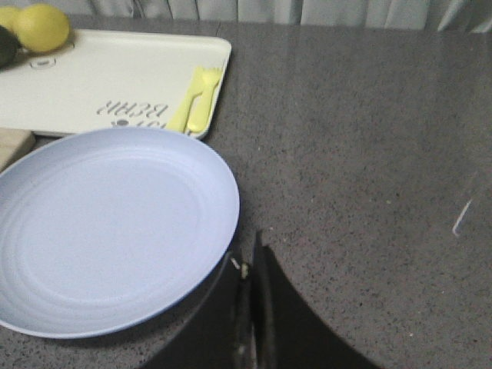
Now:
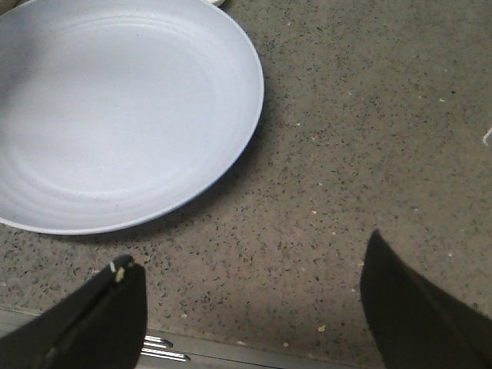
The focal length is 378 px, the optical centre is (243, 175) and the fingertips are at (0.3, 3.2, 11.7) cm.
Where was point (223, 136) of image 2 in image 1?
[207, 242]
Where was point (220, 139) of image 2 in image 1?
[205, 245]
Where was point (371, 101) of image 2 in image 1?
[330, 206]
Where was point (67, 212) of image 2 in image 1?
[72, 319]
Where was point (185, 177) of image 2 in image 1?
[175, 281]
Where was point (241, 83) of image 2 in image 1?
[221, 197]
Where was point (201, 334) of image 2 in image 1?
out of view
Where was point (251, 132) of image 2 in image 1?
[231, 237]
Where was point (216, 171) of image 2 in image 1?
[201, 273]
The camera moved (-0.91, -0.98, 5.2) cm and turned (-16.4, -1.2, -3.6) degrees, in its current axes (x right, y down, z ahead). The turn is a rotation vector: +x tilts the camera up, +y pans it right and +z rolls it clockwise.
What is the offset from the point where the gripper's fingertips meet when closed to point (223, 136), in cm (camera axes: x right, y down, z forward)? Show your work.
Match in image 1: (207, 242)
Lens distortion: small
Corrected for the turn = (207, 242) rotated by (16.4, 1.2, 3.6) degrees = (215, 131)
Parallax in x = 215 - 223 = -8 px, too small to triangulate
Depth ≈ 26.9 cm
Right of the camera = (x - centre x) · depth / focal length = (223 - 243) · 26.9 / 378 = -1.4 cm
Down from the camera = (y - centre y) · depth / focal length = (136 - 175) · 26.9 / 378 = -2.8 cm
Offset = (right, down, depth) - fingertips = (-1.4, -2.8, 26.9) - (0.3, 3.2, 11.7) = (-1.7, -6.0, 15.2) cm
Would the fingertips close on that exact spot? no
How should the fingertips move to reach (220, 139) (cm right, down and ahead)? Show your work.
Match in image 1: (205, 245)
Lens distortion: small
Corrected for the turn = (205, 245) rotated by (16.4, 1.2, 3.6) degrees = (213, 134)
Parallax in x = 213 - 220 = -7 px, too small to triangulate
Depth ≈ 26.9 cm
Right of the camera = (x - centre x) · depth / focal length = (220 - 243) · 26.9 / 378 = -1.6 cm
Down from the camera = (y - centre y) · depth / focal length = (139 - 175) · 26.9 / 378 = -2.6 cm
Offset = (right, down, depth) - fingertips = (-1.6, -2.6, 26.9) - (0.3, 3.2, 11.7) = (-1.9, -5.8, 15.2) cm
Would the fingertips close on that exact spot? no
